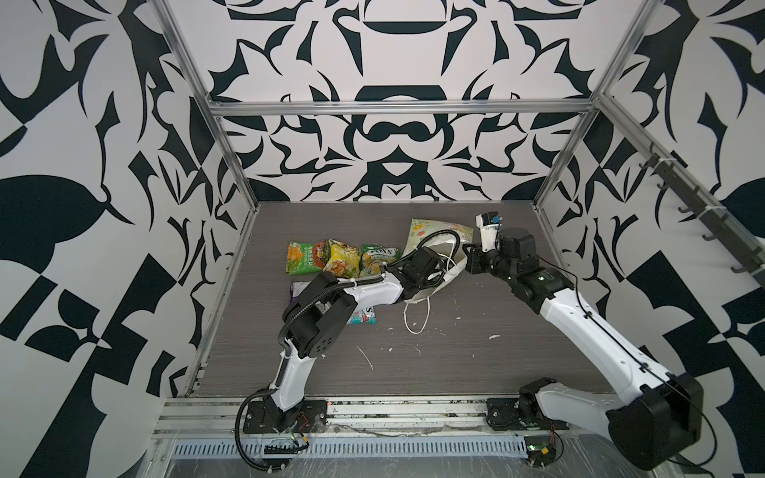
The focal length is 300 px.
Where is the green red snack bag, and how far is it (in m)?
(302, 258), 1.021 m
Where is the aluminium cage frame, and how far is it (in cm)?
(722, 231), 55.8 cm
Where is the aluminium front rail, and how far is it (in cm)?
(586, 417), 52.3 cm
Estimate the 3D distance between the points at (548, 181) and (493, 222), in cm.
63.9
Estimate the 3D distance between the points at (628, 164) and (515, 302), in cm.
58.1
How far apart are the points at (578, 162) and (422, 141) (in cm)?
54.6
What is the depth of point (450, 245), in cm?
79.0
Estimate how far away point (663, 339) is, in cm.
72.2
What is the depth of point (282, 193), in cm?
125.1
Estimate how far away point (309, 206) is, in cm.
126.0
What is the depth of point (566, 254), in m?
1.124
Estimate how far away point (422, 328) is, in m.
0.834
